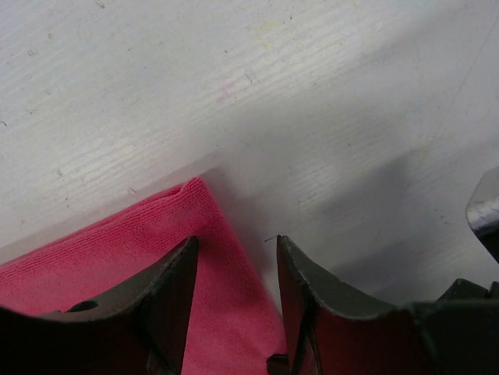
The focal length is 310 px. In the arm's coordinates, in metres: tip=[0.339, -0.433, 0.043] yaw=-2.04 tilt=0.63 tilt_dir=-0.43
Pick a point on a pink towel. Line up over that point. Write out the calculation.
Pink towel: pixel (236, 330)
Spot straight below the gripper: (240, 223)
Offset right in the picture ≈ -0.002 m
Offset up in the picture ≈ -0.066 m
Picture right, in the arm's axes = (cos(yaw), sin(yaw)) = (cos(-2.04), sin(-2.04)) = (-0.452, -0.892)
Picture up, in the arm's axes = (-sin(yaw), cos(yaw)) = (0.892, -0.452)
Move = offset right · picture right + offset up · picture up = -0.002 · (-0.452, -0.892) + (-0.066) · (0.892, -0.452) = (-0.058, 0.032) m
Target = tip + move = (0.339, -0.433) + (-0.058, 0.032) = (0.281, -0.401) m
Distance to move = √((-0.058)² + 0.032²) = 0.066 m
Lined up before moving (within 0.02 m)? 0.066 ≥ 0.02, so no
